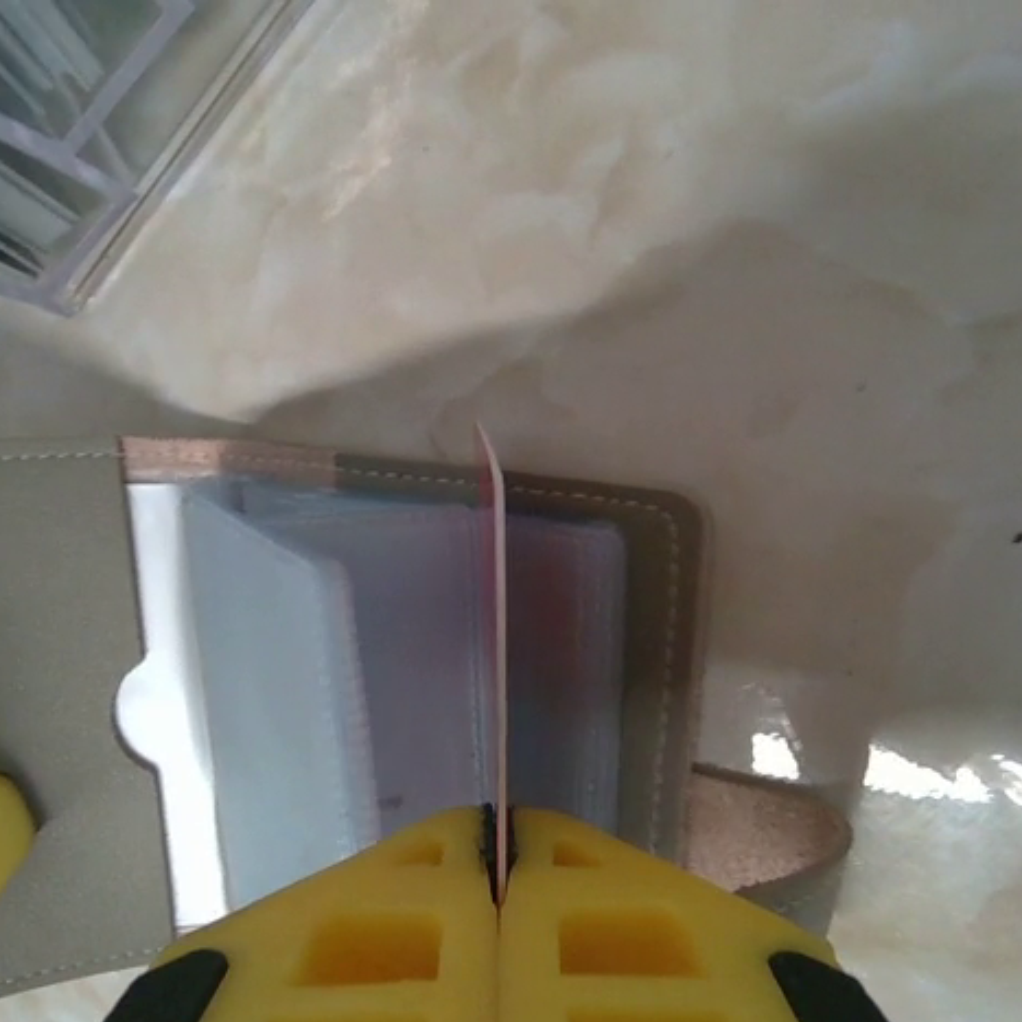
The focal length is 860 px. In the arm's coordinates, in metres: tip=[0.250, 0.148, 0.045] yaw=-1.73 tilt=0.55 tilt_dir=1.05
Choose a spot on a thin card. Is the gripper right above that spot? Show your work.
Thin card: pixel (489, 471)
Spot straight below the gripper: (618, 731)
Gap right in the picture: about -0.021 m
Gap up in the picture: about 0.035 m
Picture right, in the arm's axes = (cos(yaw), sin(yaw)) = (cos(-1.73), sin(-1.73)) = (-0.159, -0.987)
Picture up, in the arm's axes = (-sin(yaw), cos(yaw)) = (0.987, -0.159)
Move = gap right * picture right + gap up * picture up = -0.021 * (-0.159, -0.987) + 0.035 * (0.987, -0.159) = (0.038, 0.015) m
Target = tip + move = (0.250, 0.148) + (0.038, 0.015) = (0.288, 0.163) m
Distance to move = sqrt(0.038^2 + 0.015^2) = 0.041 m
Lined up (within 0.02 m)? 0.041 >= 0.02, so no
